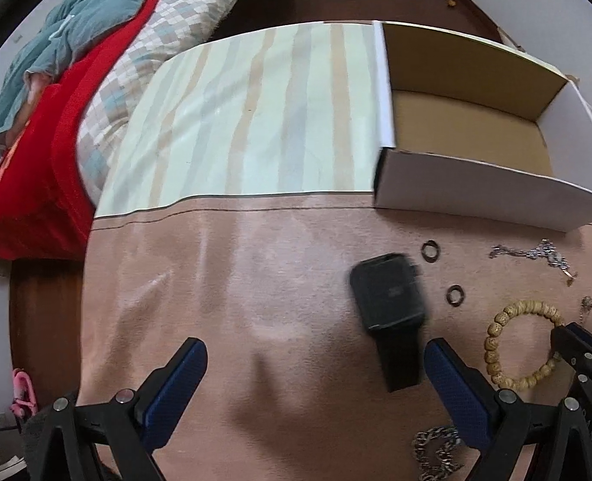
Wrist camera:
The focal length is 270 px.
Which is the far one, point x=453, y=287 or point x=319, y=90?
Point x=319, y=90, it's more distant.
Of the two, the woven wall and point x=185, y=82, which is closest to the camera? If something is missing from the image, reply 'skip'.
skip
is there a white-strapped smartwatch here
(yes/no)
no
